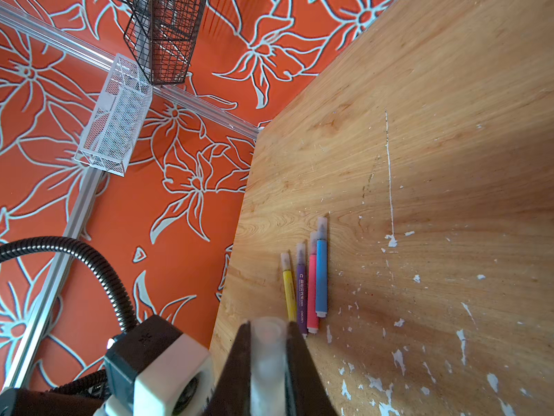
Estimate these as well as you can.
Which one is closer to the lens, pixel x=268, y=390 or pixel x=247, y=174, in this image? pixel x=268, y=390
Which one is closer to the lens, pixel x=446, y=291 or pixel x=70, y=79, in this image? pixel x=446, y=291
Which one is closer to the lens, pixel x=400, y=199 or pixel x=23, y=116, in this image? pixel x=400, y=199
Q: distance between pixel x=70, y=79 and pixel x=268, y=390? around 35 inches
